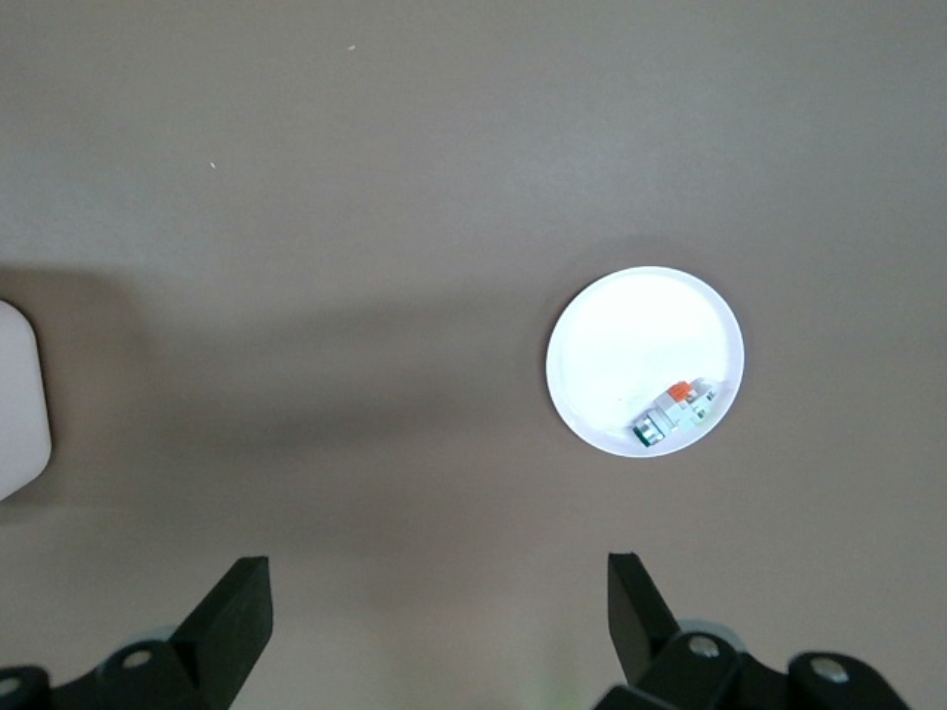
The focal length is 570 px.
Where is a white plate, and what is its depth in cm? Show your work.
Location: (645, 329)
Opposite edges: (546, 361), (743, 361)
Span in pixels = 743 - 546 = 197 px
True span ≈ 18.5 cm
Distance from the camera = focal length * true span / span in pixels = 570 * 18.5 / 197 = 53.5 cm
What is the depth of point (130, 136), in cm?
52.5
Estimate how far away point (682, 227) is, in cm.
52.4
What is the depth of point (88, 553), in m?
0.62
